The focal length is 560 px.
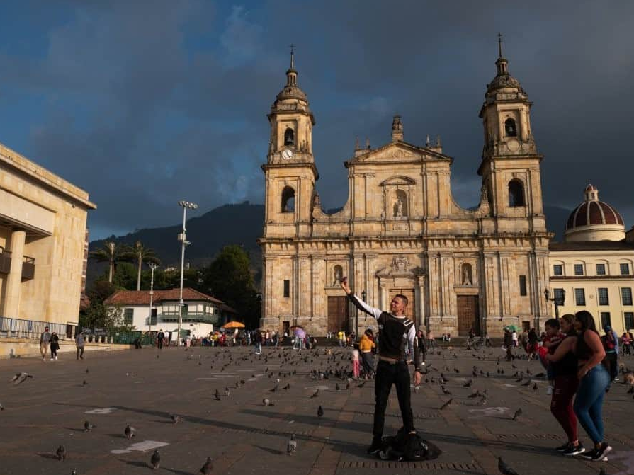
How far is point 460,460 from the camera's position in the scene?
18.9ft

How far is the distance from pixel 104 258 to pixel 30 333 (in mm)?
44999

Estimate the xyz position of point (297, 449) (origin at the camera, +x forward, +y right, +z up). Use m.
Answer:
(6.19, -0.21, -2.36)

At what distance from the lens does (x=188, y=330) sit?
52.5 meters

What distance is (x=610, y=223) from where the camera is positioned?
215ft

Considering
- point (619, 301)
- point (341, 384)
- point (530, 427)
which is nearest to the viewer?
point (530, 427)

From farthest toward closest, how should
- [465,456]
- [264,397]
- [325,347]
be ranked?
1. [325,347]
2. [264,397]
3. [465,456]

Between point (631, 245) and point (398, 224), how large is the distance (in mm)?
26643

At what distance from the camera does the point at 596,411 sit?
6.05 meters

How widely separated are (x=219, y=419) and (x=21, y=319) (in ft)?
73.7

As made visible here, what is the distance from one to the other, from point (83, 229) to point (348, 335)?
21.6 m

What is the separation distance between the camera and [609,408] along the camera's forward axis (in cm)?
977

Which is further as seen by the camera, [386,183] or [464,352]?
[386,183]

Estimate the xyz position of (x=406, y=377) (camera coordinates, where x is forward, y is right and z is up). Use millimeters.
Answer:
(6000, 954, -1502)

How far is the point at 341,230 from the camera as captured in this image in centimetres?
4851

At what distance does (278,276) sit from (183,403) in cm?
3816

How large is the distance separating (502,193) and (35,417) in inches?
1748

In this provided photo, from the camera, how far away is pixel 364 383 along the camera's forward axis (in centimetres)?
1416

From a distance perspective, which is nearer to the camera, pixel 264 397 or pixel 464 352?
pixel 264 397

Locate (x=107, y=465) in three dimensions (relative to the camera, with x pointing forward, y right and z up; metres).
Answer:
(5.32, -2.03, -2.20)

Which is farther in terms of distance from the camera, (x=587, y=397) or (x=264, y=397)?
(x=264, y=397)

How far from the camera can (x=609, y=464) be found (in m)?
5.70

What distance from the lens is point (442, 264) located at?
46.8 meters
